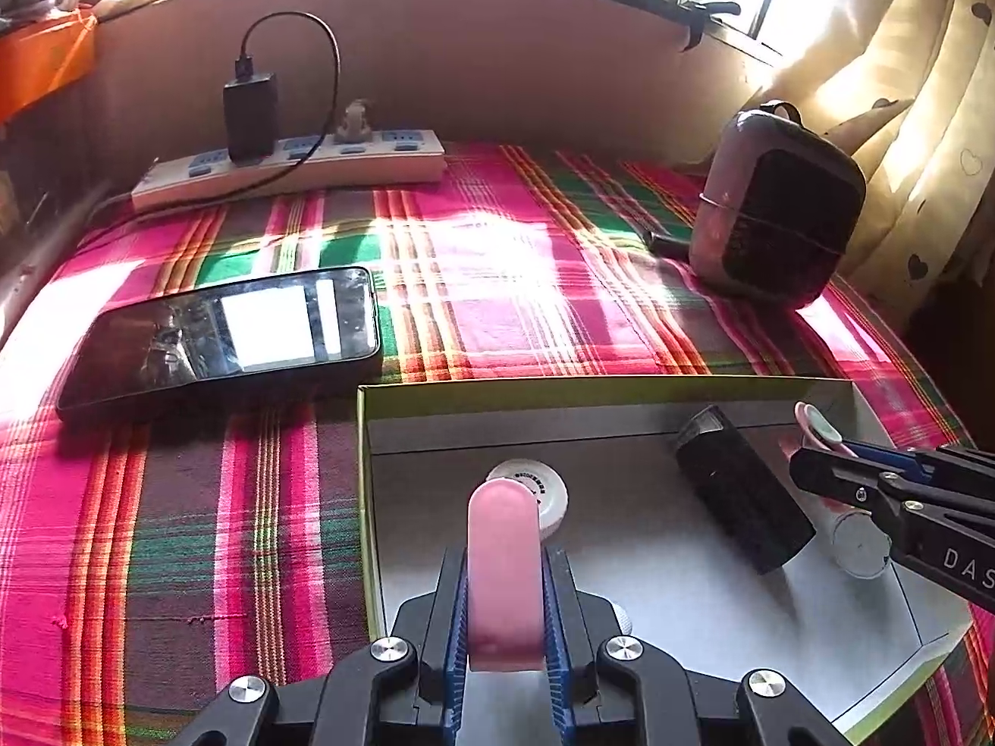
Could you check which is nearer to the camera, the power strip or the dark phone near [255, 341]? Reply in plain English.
Looks like the dark phone.
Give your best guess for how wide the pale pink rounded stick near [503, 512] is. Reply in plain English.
Probably around 17 mm.
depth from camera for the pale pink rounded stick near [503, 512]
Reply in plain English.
112 mm or so.
